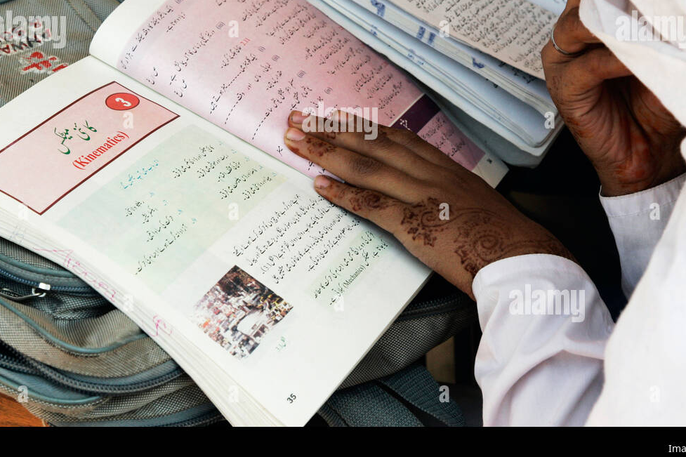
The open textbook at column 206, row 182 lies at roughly 0.660 meters from the camera.
